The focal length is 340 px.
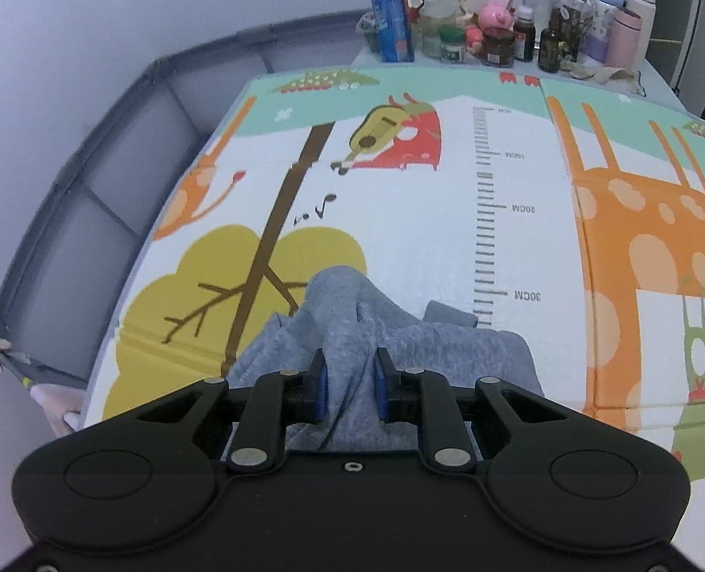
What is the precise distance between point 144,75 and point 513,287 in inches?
73.03

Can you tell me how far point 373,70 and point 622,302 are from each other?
0.577 meters

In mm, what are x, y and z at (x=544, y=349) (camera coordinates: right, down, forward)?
(181, 62, 288)

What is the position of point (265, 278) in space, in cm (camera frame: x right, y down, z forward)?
(-9.8, -0.8, 38.4)

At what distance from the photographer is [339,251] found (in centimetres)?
38.1

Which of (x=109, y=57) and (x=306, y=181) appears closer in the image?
(x=306, y=181)

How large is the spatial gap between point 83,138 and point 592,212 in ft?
5.539

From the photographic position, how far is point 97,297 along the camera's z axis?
125.4 cm

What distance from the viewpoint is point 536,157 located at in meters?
0.405

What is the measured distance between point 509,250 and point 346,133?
12.05 inches

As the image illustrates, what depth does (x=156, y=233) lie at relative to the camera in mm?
469

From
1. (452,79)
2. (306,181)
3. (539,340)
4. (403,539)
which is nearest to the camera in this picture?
(403,539)

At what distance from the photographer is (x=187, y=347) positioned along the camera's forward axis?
36.5cm

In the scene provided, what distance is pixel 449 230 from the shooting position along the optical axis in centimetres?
36.7

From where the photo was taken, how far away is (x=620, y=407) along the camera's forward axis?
0.241m

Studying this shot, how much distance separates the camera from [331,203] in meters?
0.416

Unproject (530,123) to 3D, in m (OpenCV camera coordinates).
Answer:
(0.275, -0.246, 0.437)

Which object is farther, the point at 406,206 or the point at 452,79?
the point at 452,79

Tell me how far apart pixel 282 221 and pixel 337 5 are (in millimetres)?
1204

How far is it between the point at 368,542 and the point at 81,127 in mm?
1664

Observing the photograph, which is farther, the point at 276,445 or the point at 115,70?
the point at 115,70

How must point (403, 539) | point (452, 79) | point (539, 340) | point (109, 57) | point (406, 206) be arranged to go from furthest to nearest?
1. point (109, 57)
2. point (452, 79)
3. point (406, 206)
4. point (539, 340)
5. point (403, 539)

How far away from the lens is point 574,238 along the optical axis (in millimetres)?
329
